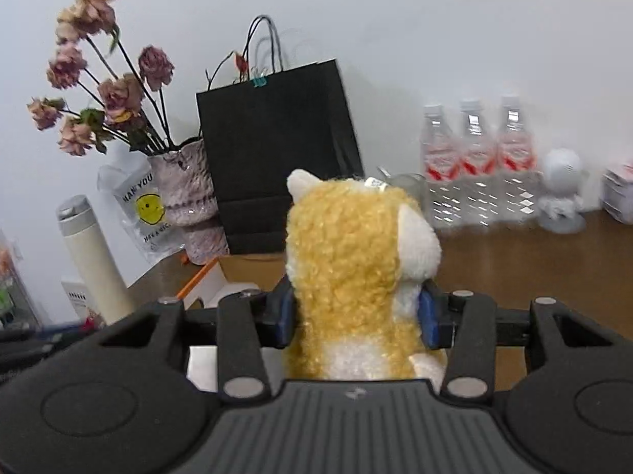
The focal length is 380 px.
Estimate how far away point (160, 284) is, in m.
0.654
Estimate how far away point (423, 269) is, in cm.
10.7
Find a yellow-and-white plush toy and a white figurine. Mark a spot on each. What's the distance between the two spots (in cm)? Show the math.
Yellow-and-white plush toy: pixel (356, 268), depth ≈ 10.3 cm
White figurine: pixel (563, 196), depth ≈ 56.0 cm
Gap in the image plane ≈ 33.8 cm
Depth gap = 56.0 − 10.3 = 45.7 cm
Distance = √(gap in the image plane² + depth gap²) = √(33.8² + 45.7²) = 56.8 cm
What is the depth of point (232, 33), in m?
0.635
